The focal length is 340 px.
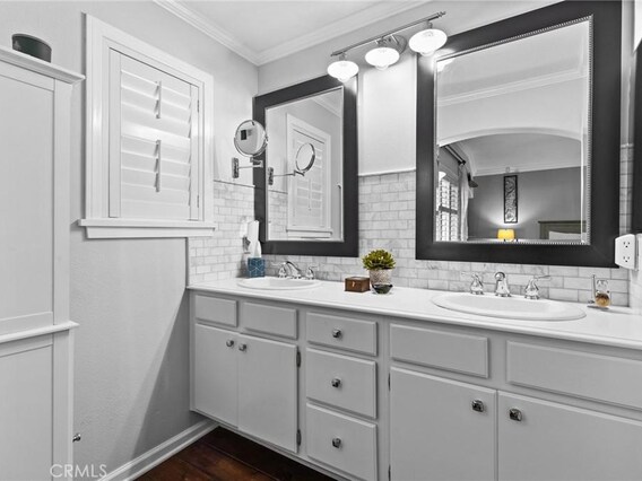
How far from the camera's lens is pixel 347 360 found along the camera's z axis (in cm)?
159

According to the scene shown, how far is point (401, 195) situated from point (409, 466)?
142cm

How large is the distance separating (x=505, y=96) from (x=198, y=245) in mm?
2013

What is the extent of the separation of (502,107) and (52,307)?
7.35ft

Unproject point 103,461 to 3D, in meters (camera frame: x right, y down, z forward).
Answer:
(-1.12, 1.14, 1.78)

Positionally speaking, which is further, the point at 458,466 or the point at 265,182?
the point at 265,182

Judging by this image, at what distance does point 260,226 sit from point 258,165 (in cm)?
49

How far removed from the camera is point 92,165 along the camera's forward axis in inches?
67.7

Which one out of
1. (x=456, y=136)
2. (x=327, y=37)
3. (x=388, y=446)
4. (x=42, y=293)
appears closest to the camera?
(x=42, y=293)

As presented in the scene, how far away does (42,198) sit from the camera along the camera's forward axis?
1.24 meters

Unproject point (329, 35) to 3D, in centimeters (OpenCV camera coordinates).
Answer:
(6, -142, 237)

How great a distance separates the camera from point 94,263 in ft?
5.74

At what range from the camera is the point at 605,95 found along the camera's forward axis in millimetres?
1559

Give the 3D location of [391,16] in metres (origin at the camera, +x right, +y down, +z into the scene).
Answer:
(0.44, -1.41, 2.14)

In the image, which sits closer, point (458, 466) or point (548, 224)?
point (458, 466)

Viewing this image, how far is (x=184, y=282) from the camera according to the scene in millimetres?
2204

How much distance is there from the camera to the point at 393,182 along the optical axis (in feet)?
7.08

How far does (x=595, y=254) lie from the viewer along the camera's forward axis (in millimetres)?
1581

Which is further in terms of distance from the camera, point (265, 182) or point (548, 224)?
point (265, 182)

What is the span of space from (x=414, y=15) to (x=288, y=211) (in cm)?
150

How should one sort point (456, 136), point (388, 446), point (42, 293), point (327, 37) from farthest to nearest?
1. point (327, 37)
2. point (456, 136)
3. point (388, 446)
4. point (42, 293)

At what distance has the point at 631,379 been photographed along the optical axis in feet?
3.45

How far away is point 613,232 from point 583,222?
4.6 inches
